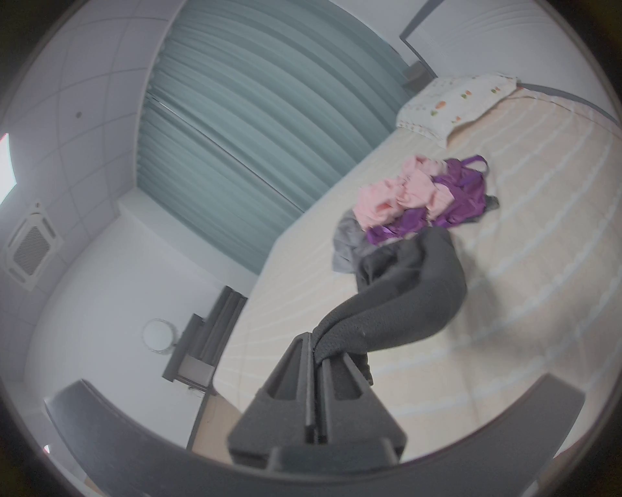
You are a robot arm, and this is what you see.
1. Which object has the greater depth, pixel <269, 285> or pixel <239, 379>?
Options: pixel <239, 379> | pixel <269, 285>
pixel <269, 285>
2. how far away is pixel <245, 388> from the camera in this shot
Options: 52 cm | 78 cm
52 cm
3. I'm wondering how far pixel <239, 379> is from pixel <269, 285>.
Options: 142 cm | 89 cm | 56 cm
56 cm
